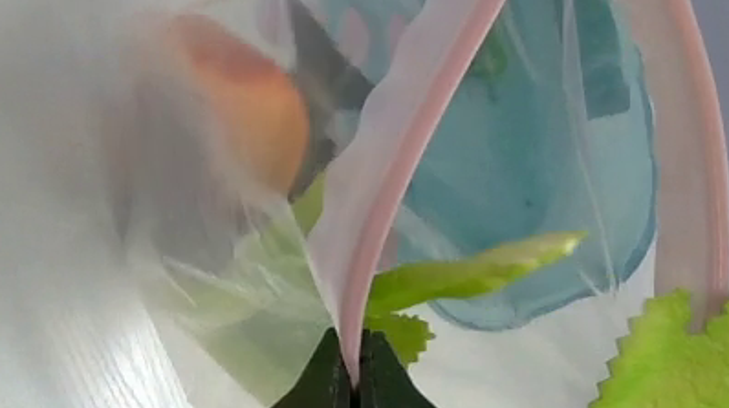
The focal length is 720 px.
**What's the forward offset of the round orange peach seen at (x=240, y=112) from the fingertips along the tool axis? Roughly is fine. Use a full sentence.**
In the pointing direction, the distance still to close between the jaws and the round orange peach seen at (x=240, y=112) is 27 centimeters.

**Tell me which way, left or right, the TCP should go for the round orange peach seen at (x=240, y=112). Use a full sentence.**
To bring the tool in line with the round orange peach seen at (x=240, y=112), nudge it left.

